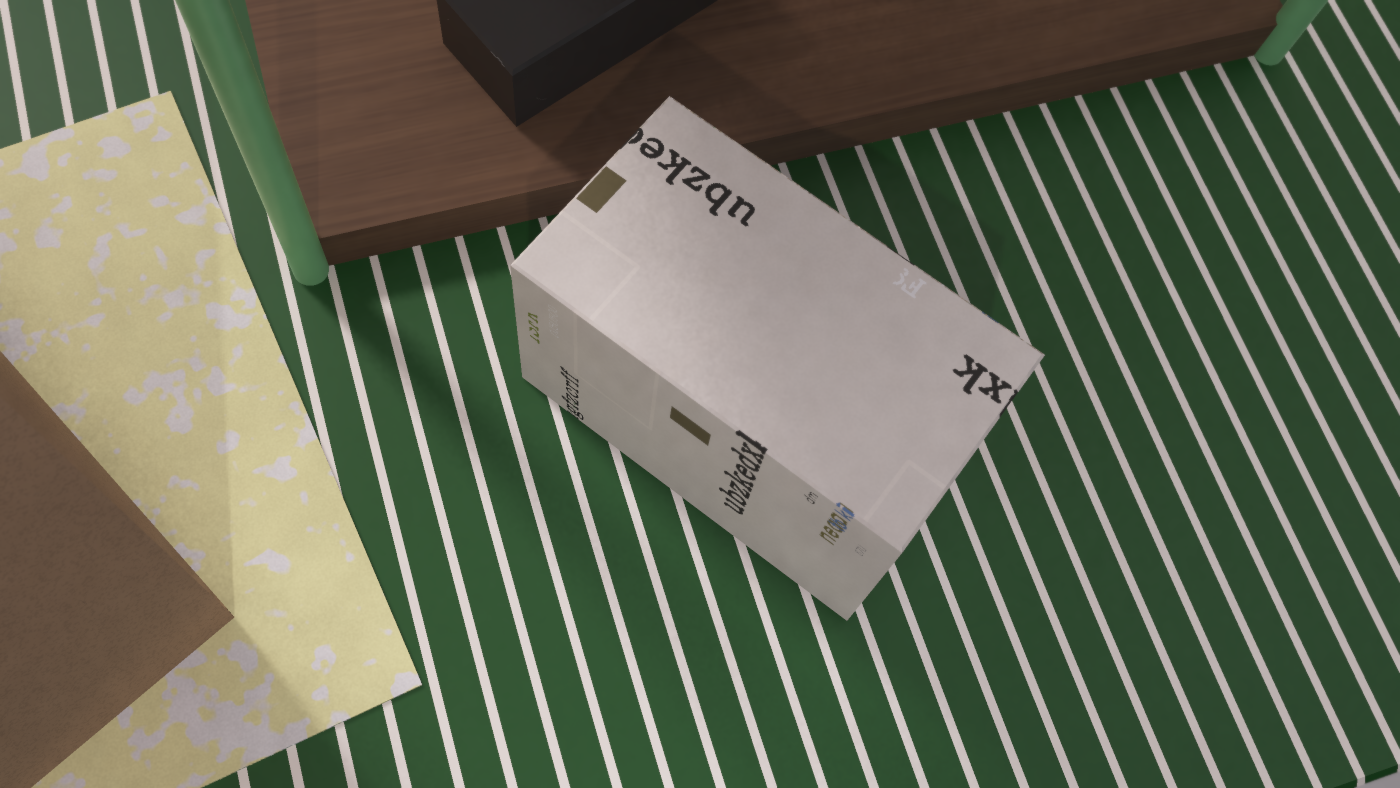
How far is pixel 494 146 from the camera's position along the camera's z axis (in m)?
0.42

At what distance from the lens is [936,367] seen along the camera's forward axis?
34.0cm

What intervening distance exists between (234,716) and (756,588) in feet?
0.48

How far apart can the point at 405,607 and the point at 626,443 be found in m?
0.08

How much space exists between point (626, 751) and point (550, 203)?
0.550ft

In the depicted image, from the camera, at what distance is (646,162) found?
1.167ft

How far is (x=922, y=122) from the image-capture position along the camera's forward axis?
0.45 metres

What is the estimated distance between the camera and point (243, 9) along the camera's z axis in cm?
45.2

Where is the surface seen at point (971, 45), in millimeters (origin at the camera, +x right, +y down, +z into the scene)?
(89, -114, 448)

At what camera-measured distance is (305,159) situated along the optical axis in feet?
1.35

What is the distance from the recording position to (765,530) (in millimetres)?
374

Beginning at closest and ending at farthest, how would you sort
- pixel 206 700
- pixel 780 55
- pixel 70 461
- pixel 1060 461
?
pixel 70 461, pixel 206 700, pixel 1060 461, pixel 780 55

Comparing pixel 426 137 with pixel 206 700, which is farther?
pixel 426 137

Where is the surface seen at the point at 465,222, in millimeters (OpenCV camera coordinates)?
(-72, -53, 420)

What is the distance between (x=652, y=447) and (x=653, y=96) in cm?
12.0

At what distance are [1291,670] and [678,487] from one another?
18.5 cm

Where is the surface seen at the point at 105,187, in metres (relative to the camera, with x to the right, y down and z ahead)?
(-0.184, -0.064, 0.422)

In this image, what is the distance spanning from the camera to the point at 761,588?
15.44 inches

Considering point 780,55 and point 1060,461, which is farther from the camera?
point 780,55

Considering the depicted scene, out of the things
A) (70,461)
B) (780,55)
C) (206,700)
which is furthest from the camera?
(780,55)

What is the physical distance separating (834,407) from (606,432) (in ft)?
0.29

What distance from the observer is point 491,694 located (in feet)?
1.23
